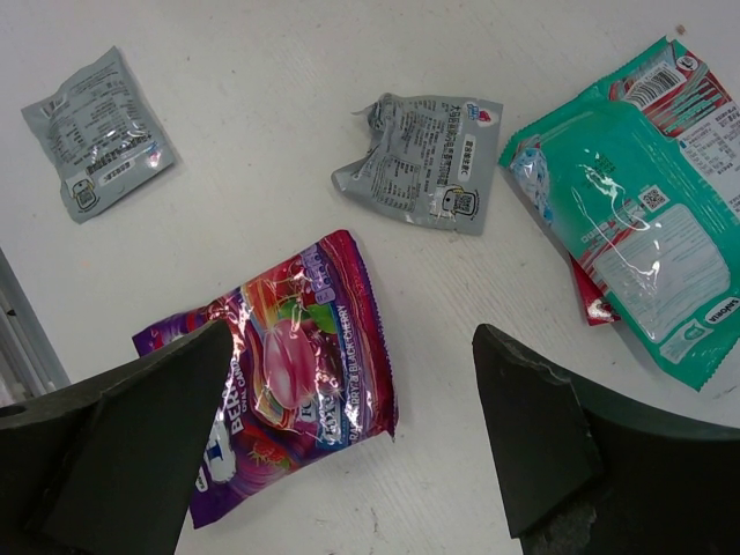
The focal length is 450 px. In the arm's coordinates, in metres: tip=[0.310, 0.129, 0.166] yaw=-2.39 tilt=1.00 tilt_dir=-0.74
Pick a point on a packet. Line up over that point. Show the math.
Packet: pixel (424, 174)
Going straight down, the gripper lands at: (383, 334)
Gap right in the picture ≈ 0.025 m
Gap up in the picture ≈ 0.106 m
Picture right, in the arm's axes = (cos(yaw), sin(yaw)) = (cos(-2.39), sin(-2.39)) = (-0.731, -0.683)
Picture up, in the arm's axes = (-sin(yaw), cos(yaw)) = (0.683, -0.731)
Move = gap right × picture right + gap up × picture up = 0.025 × (-0.731, -0.683) + 0.106 × (0.683, -0.731) = (0.054, -0.095) m
Goal = tip + move = (0.310, 0.129) + (0.054, -0.095) = (0.364, 0.034) m
Length of the move = √(0.054² + (-0.095)²) = 0.109 m
Lined up before the move (within 0.02 m)? 0.109 ≥ 0.02, so no
